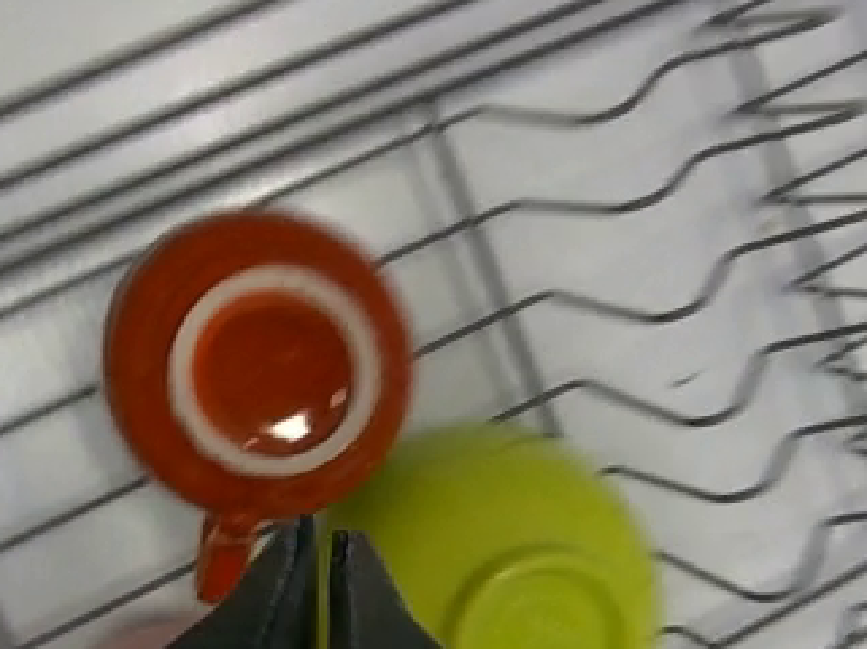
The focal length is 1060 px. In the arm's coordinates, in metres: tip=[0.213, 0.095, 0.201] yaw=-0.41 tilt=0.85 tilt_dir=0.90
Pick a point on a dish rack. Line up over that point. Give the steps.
Dish rack: at (644, 133)
Going straight down, the gripper lands at: (217, 464)
Gap right in the image ≈ 0.156 m
Gap up in the image ≈ 0.103 m
Image right, in the arm's axes = (cos(yaw), sin(yaw)) = (cos(-0.41), sin(-0.41)) = (0.917, -0.399)
Image up, in the arm's axes = (-sin(yaw), cos(yaw)) = (0.399, 0.917)
Move = gap right * image right + gap up * image up = 0.156 * (0.917, -0.399) + 0.103 * (0.399, 0.917) = (0.184, 0.032) m
New position = tip + move = (0.213, 0.095) + (0.184, 0.032) = (0.397, 0.127) m
Length of the move = sqrt(0.184^2 + 0.032^2) = 0.187 m
Lined up to begin with (within 0.02 m)? 0.187 >= 0.02, so no
